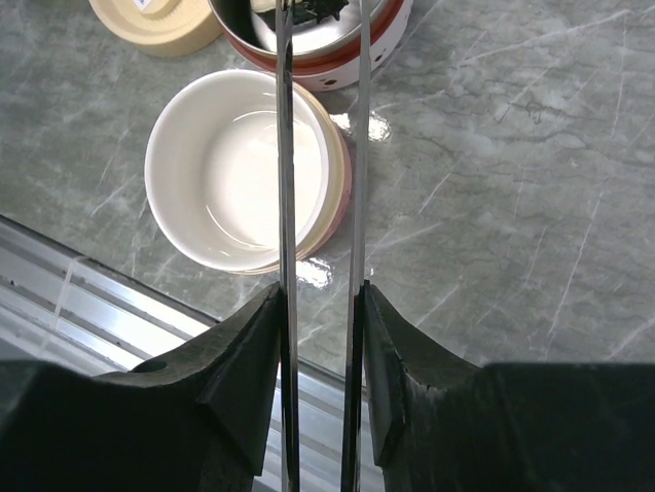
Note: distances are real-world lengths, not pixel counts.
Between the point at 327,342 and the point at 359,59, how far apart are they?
17.5 centimetres

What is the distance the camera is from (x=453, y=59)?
0.242m

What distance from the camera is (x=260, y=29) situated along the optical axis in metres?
0.251

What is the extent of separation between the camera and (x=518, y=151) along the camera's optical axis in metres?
0.237

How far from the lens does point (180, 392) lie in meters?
0.056

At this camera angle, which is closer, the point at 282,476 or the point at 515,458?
the point at 515,458

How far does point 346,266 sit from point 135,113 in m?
0.191

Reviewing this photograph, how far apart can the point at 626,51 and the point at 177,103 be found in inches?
9.96

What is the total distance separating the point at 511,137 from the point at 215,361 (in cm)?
22.4

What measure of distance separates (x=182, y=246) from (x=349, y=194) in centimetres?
10.2

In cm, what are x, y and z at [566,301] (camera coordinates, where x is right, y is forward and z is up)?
(14.1, 23.5, -3.3)

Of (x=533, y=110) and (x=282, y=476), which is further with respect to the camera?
(x=282, y=476)

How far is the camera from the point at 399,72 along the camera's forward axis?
250 mm

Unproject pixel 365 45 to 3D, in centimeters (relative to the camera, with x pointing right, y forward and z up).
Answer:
(2.0, 21.3, 10.6)

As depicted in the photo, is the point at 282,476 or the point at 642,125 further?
the point at 282,476

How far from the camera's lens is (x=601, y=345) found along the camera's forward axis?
0.762 ft

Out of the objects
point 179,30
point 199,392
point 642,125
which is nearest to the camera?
point 199,392

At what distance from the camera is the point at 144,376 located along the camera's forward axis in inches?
2.62

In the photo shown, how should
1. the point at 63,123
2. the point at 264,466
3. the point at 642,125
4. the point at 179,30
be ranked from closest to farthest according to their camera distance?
the point at 642,125 → the point at 179,30 → the point at 264,466 → the point at 63,123

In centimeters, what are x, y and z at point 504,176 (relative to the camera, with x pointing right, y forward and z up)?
(10.6, 23.9, 4.2)

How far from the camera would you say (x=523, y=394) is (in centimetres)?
3.2

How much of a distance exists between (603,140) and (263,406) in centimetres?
23.3

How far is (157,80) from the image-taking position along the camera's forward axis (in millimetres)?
291
